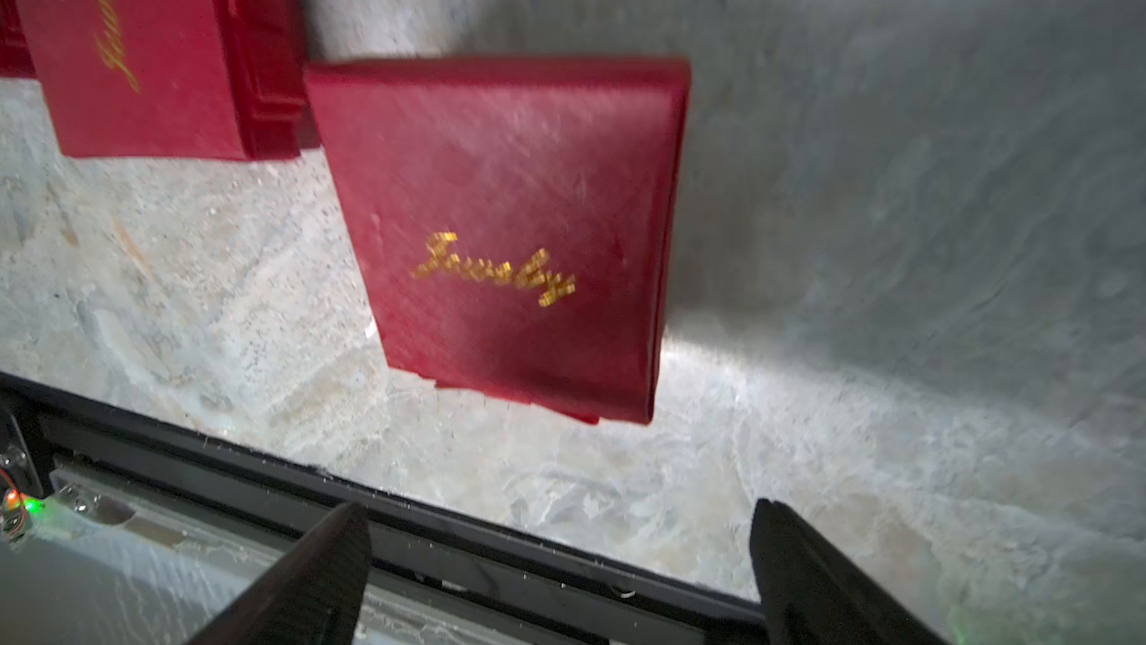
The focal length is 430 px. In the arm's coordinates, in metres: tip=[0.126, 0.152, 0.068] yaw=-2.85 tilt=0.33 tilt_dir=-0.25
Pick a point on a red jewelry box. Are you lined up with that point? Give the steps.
Red jewelry box: pixel (504, 167)
Where the gripper would land: (605, 381)
Error right in the image: about -0.016 m
Error up in the image: about 0.072 m
Image right, in the arm's axes = (cos(yaw), sin(yaw)) = (cos(-2.85), sin(-2.85)) = (-0.958, -0.287)
Image up, in the arm's axes = (-sin(yaw), cos(yaw)) = (0.287, -0.958)
Move = error right * image right + error up * image up = -0.016 * (-0.958, -0.287) + 0.072 * (0.287, -0.958) = (0.036, -0.064) m
Target = tip + move = (0.126, 0.152) + (0.036, -0.064) = (0.162, 0.088) m
Length of the move = sqrt(0.036^2 + (-0.064)^2) = 0.073 m
Lined up (within 0.02 m)? 0.073 >= 0.02, so no
